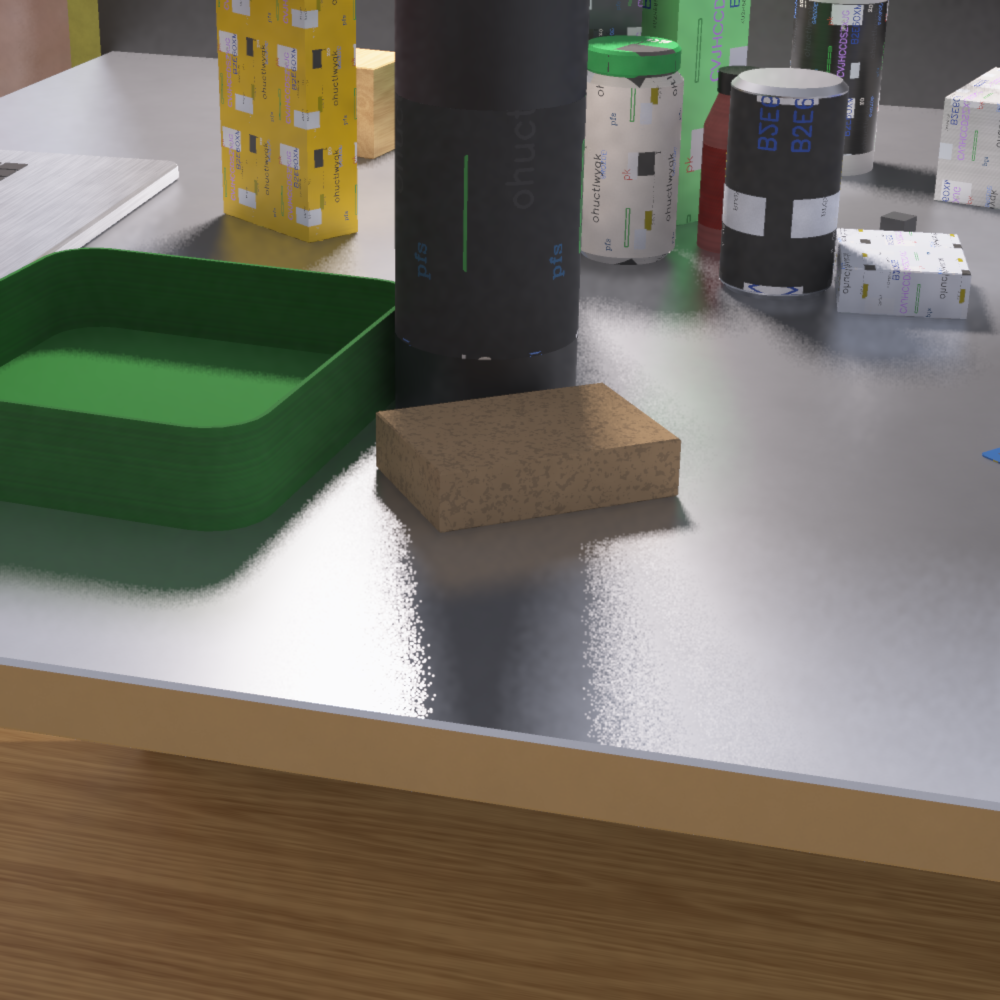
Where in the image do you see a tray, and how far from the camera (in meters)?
[185, 374], 0.991 meters

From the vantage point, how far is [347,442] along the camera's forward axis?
91.6 centimetres

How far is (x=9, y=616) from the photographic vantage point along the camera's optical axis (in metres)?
0.748

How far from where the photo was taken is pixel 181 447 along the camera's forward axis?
81.0 cm

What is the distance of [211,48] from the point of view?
5.792ft

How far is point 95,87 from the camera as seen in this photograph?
1.642 meters

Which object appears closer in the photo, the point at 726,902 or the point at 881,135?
the point at 881,135

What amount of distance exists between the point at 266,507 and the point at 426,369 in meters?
0.125

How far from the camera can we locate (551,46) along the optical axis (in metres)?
0.860

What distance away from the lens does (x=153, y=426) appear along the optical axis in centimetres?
81.0

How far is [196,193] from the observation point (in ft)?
4.366

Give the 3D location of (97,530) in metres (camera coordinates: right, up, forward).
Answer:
(-0.168, -0.013, 0.822)

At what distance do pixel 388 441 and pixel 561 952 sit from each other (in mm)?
1003

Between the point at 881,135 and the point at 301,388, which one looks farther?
the point at 881,135

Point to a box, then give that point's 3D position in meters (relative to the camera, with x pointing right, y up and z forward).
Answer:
[901,274], at (0.224, 0.126, 1.100)

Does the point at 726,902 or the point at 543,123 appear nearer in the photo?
the point at 543,123

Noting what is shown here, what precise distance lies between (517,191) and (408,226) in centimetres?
5.7

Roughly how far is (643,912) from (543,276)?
3.448 feet

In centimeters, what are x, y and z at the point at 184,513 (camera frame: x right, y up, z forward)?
(-13.1, -0.6, 82.2)
